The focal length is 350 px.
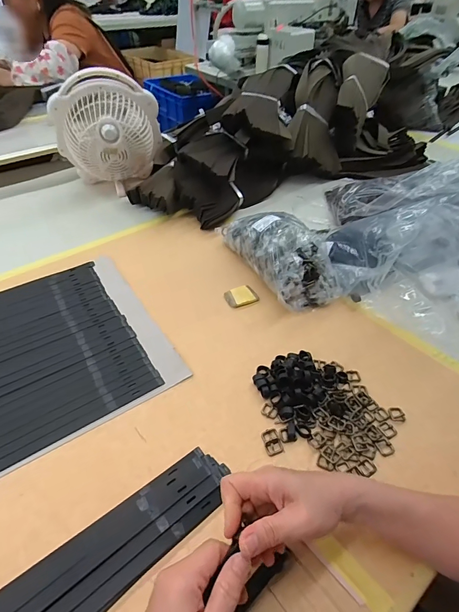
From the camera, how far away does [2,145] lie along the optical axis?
3.270 ft

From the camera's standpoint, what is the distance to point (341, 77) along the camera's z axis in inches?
42.06

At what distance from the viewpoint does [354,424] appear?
1.581 feet

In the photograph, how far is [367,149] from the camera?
113.1 cm

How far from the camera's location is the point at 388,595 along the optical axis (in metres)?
0.35

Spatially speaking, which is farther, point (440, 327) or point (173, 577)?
point (440, 327)

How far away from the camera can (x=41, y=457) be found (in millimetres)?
443

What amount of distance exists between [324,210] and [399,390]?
0.54 meters

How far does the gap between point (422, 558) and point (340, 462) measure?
11.9 cm

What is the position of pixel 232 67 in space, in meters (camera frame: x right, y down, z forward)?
(0.020, -1.394, 2.056)

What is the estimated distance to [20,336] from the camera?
0.60m

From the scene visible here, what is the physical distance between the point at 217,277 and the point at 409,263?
386 mm

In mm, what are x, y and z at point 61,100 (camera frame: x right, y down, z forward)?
(-396, -485, 830)

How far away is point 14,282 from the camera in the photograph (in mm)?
701

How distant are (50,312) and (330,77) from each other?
1033 mm

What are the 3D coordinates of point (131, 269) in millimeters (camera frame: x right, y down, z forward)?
(-203, -75, 727)

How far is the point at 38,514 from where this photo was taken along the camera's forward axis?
0.40 m

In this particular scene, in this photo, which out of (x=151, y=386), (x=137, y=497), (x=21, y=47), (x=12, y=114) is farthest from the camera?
(x=21, y=47)

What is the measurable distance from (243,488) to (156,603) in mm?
112

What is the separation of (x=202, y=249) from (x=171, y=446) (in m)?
0.43

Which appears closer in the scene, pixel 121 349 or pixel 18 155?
pixel 121 349

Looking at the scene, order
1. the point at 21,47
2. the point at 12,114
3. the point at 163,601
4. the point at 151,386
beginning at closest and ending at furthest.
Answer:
the point at 163,601 → the point at 151,386 → the point at 12,114 → the point at 21,47

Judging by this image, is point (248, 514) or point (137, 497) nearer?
point (248, 514)
